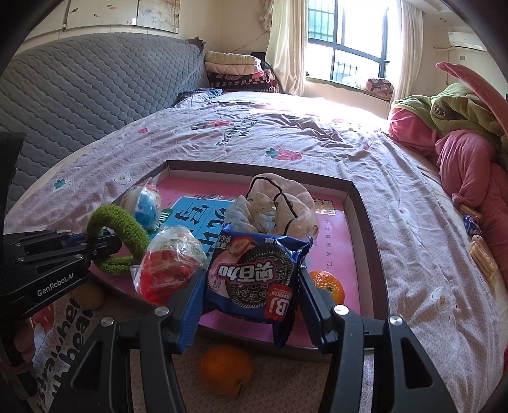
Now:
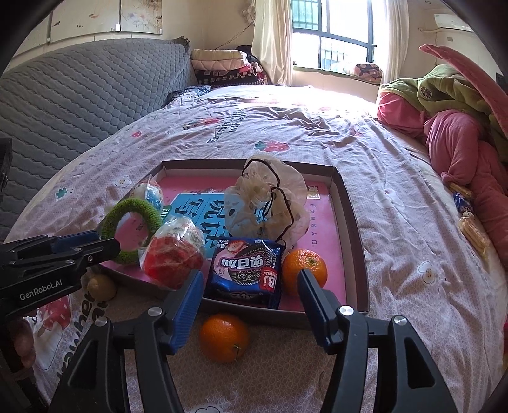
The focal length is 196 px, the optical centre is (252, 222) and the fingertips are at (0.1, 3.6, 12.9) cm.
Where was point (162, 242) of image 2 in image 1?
[159, 257]
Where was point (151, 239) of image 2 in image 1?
[145, 252]
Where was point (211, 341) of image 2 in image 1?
[209, 374]
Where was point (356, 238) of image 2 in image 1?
[375, 262]
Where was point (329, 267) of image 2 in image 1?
[345, 292]
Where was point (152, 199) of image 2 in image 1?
[146, 206]
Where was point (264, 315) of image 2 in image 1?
[269, 346]
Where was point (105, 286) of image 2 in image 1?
[93, 293]
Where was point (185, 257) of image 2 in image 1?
[188, 274]
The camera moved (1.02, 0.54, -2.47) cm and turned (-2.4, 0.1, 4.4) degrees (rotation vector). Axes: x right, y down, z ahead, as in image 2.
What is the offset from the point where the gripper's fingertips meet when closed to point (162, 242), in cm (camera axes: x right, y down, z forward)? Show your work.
In image 1: (159, 257)
Lens distortion: small
With the camera's turn undone = (159, 257) rotated by (2.4, -0.1, -4.4) degrees = (162, 256)
Shift in y = 256 - 242 = 14 px
Pixels from centre = 256 - 222 = 34 px
Depth = (focal length · move down - pixels from centre · move ahead) / shift = (196 · 0.54 - 34 · (-2.47)) / 14 = (105.84 - (-83.98)) / 14 = 189.82 / 14 = 13.6 cm
Right of the camera ≈ -6.7 cm
Down from the camera ≈ 1.5 cm
Offset = (right, down, depth) - fingertips = (-6.7, 1.5, 13.6) - (0.1, 3.6, 12.9) = (-6.8, -2.1, 0.7) cm
Would closing now pinch that exact spot? no
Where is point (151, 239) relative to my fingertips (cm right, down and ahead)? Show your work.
In image 1: (145, 252)
Lens distortion: too large to triangulate
Depth ≈ 14.7 cm
Right of the camera ≈ -8.3 cm
Down from the camera ≈ 1.4 cm
Offset = (right, down, depth) - fingertips = (-8.3, 1.4, 14.7) - (0.1, 3.6, 12.9) = (-8.4, -2.2, 1.8) cm
Would closing now pinch that exact spot? no
